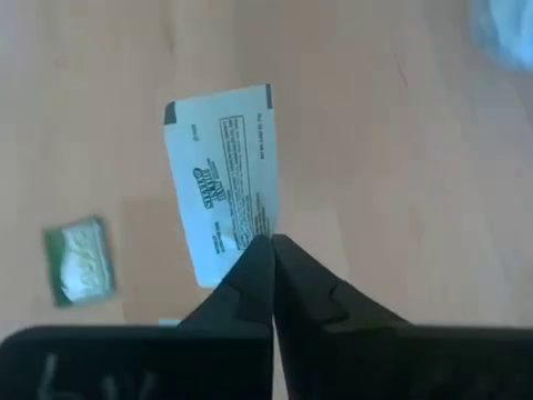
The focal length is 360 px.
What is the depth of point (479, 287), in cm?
21.6
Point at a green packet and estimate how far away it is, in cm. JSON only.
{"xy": [76, 242], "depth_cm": 23.4}
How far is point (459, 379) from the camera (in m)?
0.034
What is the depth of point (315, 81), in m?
0.263
